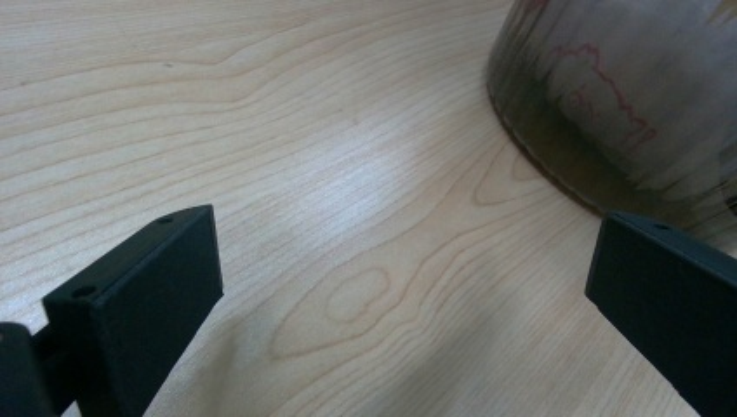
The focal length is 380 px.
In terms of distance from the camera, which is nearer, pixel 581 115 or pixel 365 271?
pixel 365 271

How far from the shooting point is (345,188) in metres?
0.144

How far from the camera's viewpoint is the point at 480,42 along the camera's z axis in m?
0.234

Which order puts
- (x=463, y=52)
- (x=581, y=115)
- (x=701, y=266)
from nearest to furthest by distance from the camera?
1. (x=701, y=266)
2. (x=581, y=115)
3. (x=463, y=52)

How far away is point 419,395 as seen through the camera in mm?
108

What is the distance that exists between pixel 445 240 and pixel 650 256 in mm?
75

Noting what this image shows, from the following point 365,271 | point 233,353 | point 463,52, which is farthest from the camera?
point 463,52

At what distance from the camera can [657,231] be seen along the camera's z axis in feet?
0.241

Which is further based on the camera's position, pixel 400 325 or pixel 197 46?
pixel 197 46

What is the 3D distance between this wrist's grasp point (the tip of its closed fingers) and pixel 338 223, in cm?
3.0

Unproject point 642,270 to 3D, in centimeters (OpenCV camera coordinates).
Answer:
(5.3, 1.2, 7.3)

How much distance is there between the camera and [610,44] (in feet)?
0.443

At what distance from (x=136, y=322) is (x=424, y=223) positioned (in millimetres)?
103

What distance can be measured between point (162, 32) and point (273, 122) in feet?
0.236

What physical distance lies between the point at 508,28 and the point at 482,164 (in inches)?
2.78

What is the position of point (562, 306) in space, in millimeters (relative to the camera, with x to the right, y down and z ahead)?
(71, 36, 137)

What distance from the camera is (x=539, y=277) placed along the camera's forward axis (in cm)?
14.2

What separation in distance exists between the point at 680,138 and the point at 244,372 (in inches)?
6.41

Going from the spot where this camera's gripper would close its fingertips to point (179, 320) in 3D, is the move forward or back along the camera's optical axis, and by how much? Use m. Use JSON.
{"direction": "back", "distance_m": 0.042}

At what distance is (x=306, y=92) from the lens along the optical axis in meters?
0.169

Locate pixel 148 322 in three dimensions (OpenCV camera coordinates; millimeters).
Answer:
(-37, 19, 62)

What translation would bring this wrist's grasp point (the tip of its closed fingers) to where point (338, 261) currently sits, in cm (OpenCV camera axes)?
(-2.0, 1.0, 1.3)

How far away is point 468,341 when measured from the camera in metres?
0.121

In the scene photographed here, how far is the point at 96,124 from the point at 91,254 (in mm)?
53

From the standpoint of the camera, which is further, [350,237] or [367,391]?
[350,237]

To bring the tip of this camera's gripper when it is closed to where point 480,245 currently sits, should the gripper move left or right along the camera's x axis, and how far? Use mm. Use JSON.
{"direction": "right", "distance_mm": 33}

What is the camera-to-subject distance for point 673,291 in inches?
2.63
